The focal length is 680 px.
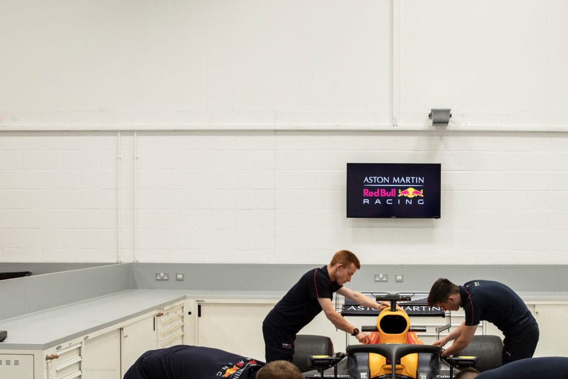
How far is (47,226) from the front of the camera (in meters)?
7.21

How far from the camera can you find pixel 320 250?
6785 millimetres

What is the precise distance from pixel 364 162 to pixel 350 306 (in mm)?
2295

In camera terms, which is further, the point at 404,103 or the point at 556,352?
the point at 404,103

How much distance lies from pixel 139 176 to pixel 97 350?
2717 mm

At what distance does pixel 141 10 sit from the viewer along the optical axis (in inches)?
285

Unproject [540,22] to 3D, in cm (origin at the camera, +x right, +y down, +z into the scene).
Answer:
(253, -164, 661)

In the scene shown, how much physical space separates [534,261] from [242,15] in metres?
3.77

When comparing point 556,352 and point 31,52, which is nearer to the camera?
point 556,352

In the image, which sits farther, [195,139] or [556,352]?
[195,139]

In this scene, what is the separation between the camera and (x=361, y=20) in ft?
22.5

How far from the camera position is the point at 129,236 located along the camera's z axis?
7070mm

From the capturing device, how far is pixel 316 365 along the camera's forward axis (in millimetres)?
3469

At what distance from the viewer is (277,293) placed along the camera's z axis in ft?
21.6

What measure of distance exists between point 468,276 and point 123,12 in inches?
168

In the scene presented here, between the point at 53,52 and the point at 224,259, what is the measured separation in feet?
8.62

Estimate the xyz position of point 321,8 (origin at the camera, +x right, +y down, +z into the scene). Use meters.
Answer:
(0.40, -1.75, 6.94)

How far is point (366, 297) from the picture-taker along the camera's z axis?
4699 millimetres

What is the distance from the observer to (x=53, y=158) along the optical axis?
23.7ft

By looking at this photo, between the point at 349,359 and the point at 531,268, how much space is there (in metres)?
3.62

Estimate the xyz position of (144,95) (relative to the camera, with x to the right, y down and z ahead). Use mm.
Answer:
(-1321, -899, 7182)
